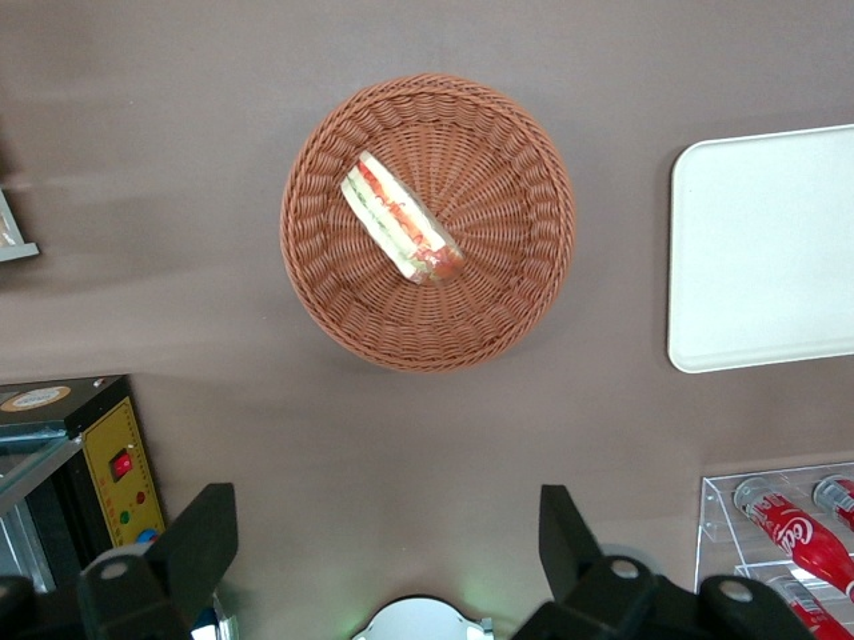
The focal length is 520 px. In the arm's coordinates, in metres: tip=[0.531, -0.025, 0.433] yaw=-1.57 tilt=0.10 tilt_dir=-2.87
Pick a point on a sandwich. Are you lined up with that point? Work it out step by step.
Sandwich: at (402, 220)
Going straight down, the gripper lands at: (406, 276)
Gap right in the image ≈ -0.002 m
Gap up in the image ≈ 0.066 m
Image right, in the arm's axes = (cos(yaw), sin(yaw)) = (cos(-1.57), sin(-1.57)) = (0.001, -1.000)
Image up, in the arm's axes = (-sin(yaw), cos(yaw)) = (1.000, 0.001)
Move = gap right · image right + gap up · image up = -0.002 · (0.001, -1.000) + 0.066 · (1.000, 0.001) = (0.066, 0.002) m
Goal = tip + move = (0.531, -0.025) + (0.066, 0.002) = (0.597, -0.023) m
Length of the move = √(0.066² + 0.002²) = 0.066 m
Lined up (within 0.02 m)? 0.066 ≥ 0.02, so no
